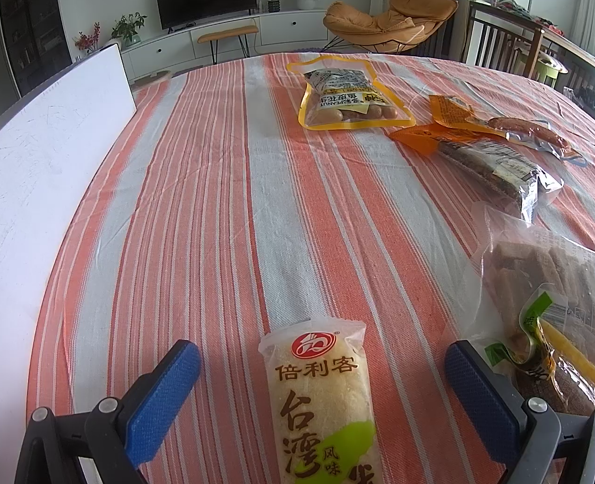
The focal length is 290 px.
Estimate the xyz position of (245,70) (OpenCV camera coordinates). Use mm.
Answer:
(-71, -224, 325)

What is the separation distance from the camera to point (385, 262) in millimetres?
130

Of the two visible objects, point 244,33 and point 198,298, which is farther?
point 244,33

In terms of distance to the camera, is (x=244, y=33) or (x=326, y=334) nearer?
(x=326, y=334)

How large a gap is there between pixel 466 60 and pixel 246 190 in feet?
7.843

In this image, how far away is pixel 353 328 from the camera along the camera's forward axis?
104 mm

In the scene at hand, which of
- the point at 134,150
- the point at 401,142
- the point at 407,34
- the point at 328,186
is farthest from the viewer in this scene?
the point at 407,34

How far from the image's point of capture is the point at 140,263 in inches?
5.55

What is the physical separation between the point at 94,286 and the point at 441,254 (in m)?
0.189

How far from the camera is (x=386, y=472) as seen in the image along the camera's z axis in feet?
0.241

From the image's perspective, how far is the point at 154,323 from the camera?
4.65 inches

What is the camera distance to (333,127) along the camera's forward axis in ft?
0.669

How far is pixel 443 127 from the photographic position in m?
0.206

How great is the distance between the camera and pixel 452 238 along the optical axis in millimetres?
136

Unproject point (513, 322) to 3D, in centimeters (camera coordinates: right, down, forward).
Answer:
(9.6, 3.5, 9.8)

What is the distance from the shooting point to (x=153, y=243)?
0.149 meters

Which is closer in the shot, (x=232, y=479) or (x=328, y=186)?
(x=232, y=479)

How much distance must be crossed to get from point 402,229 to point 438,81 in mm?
280

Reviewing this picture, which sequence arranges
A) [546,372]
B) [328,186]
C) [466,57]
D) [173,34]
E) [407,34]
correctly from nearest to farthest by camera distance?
[546,372] < [328,186] < [407,34] < [466,57] < [173,34]

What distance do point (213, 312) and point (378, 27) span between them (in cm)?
183.9

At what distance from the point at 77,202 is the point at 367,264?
0.722 ft

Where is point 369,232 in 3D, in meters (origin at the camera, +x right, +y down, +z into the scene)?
(0.036, -0.005, 0.142)

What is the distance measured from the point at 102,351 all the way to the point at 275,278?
0.312ft
